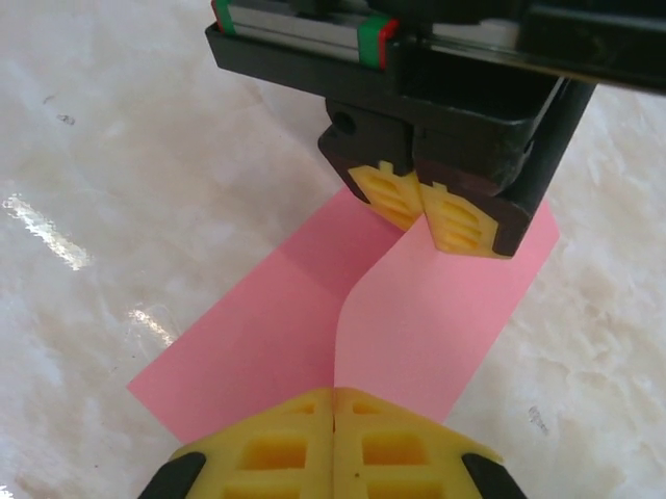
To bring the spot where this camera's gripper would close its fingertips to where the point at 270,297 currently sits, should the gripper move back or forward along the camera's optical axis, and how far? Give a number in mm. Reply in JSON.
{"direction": "forward", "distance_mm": 66}

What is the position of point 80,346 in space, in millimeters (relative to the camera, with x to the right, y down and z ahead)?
(-84, 31, 134)

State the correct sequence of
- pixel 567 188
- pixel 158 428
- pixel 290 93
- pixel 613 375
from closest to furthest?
pixel 158 428 → pixel 290 93 → pixel 613 375 → pixel 567 188

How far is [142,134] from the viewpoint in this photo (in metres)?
0.16

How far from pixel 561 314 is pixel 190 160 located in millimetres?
193

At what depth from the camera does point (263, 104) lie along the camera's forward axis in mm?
180

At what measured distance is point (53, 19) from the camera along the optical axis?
0.16 meters

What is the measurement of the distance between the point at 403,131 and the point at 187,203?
10.3cm

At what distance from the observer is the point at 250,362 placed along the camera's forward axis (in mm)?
151

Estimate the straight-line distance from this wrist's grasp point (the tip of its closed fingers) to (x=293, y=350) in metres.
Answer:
0.07

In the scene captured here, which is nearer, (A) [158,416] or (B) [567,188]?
(A) [158,416]

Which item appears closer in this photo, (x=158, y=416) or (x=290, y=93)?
(x=158, y=416)

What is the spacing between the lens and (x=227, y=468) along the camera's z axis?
6.0cm

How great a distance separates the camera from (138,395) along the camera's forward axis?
13.6 centimetres

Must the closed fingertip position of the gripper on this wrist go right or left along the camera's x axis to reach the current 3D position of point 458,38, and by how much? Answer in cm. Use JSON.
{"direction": "right", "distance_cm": 1.8}

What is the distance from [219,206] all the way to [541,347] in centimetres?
16.5

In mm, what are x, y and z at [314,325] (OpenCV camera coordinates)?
(-7, 29, 163)

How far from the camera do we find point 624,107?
0.907 ft

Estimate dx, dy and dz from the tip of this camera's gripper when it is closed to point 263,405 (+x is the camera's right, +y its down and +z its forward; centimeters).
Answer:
(-2.6, 2.0, 5.5)

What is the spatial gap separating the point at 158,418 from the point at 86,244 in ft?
0.21

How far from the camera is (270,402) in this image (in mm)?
150

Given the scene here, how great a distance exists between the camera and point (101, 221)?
146 millimetres

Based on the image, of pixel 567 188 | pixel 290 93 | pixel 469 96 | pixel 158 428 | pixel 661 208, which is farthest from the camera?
pixel 661 208

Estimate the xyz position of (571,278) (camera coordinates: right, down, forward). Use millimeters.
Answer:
(128, 13, 219)

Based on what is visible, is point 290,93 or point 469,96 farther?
point 290,93

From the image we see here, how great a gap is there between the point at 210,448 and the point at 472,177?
0.221 feet

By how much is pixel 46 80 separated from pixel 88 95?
0.048 feet
